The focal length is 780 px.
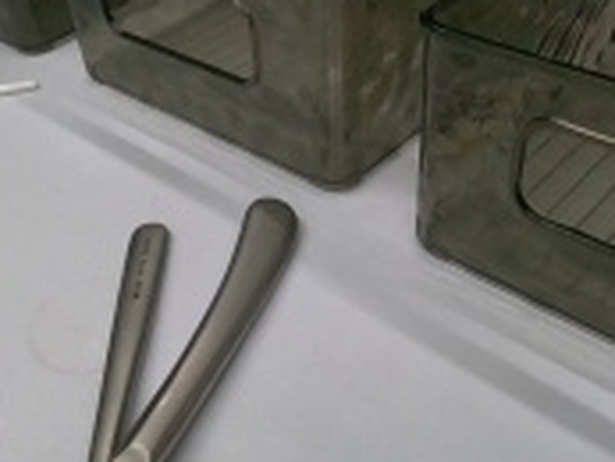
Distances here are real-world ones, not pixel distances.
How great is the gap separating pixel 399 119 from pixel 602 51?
0.301 ft

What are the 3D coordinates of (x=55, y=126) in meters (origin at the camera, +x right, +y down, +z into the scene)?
(-0.104, -0.043, 0.313)

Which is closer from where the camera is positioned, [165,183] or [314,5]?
[314,5]

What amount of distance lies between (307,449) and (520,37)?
0.144 metres

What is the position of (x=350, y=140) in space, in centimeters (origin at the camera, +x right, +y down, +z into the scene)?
(1.4, -3.0, 25.9)

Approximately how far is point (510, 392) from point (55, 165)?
0.186m

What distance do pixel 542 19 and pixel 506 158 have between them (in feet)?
0.248

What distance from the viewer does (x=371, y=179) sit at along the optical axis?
10.77 inches

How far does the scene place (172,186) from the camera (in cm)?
27.6

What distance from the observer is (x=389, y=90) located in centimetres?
26.4

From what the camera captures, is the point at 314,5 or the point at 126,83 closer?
the point at 314,5

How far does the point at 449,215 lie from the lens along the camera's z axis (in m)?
0.230

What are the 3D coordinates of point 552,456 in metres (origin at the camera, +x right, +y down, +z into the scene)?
(0.058, 0.054, 0.187)

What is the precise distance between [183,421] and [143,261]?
0.065 meters

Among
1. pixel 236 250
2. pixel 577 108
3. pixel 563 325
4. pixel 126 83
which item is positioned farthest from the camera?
pixel 126 83

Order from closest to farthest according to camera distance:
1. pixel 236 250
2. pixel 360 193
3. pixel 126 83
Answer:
1. pixel 236 250
2. pixel 360 193
3. pixel 126 83

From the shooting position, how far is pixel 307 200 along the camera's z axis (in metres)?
0.266

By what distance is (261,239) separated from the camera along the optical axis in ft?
0.802

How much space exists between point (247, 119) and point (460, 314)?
0.107m

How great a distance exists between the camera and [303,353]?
216 mm

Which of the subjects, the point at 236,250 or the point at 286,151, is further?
the point at 286,151

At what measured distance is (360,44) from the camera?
0.240 m

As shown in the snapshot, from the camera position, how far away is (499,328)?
21.9cm
